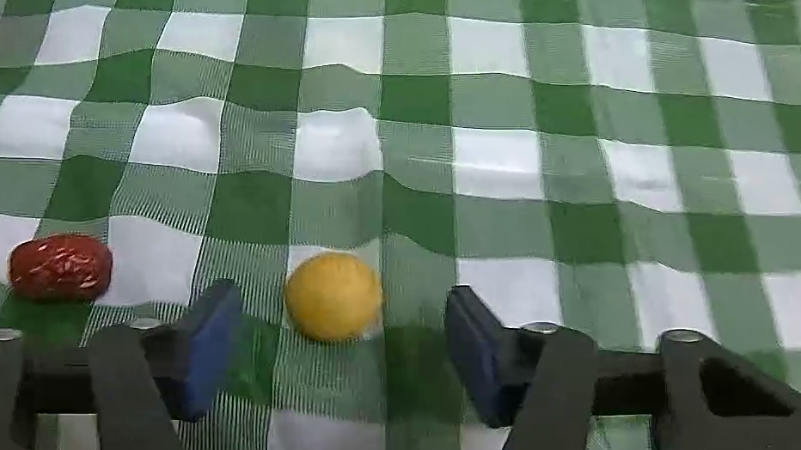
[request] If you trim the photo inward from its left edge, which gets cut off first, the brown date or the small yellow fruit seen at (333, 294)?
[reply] the brown date
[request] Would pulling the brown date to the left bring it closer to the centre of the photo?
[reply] no
